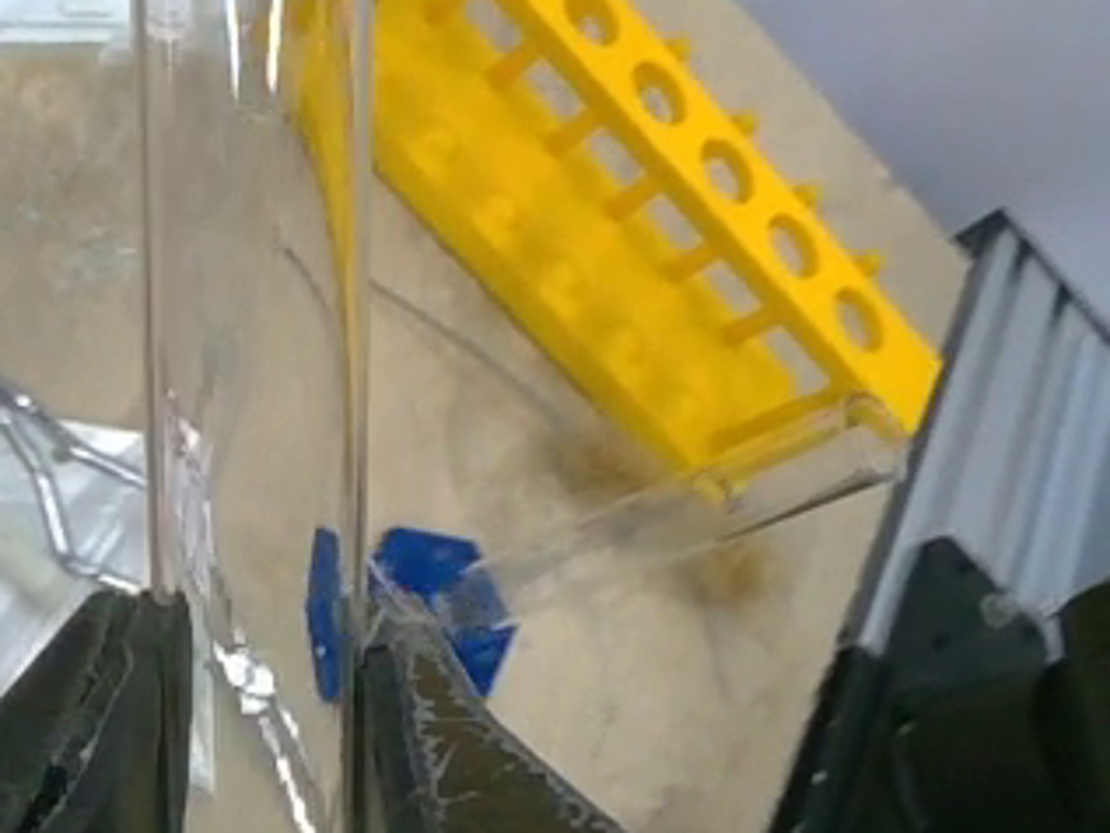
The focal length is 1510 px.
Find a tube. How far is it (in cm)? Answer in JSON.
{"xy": [267, 19], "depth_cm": 10.3}
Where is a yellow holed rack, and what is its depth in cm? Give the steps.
Position in the image: (569, 159)
Endpoints: (508, 313), (727, 112)
Size in the image = sqrt((727 - 508)**2 + (313 - 112)**2) = 297 px
Real size ~ 9.9 cm
Distance = focal length * real size / size in the image = 1510 * 9.9 / 297 = 50.3 cm
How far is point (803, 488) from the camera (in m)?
0.35
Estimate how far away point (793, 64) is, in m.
0.71
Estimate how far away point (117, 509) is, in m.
0.40
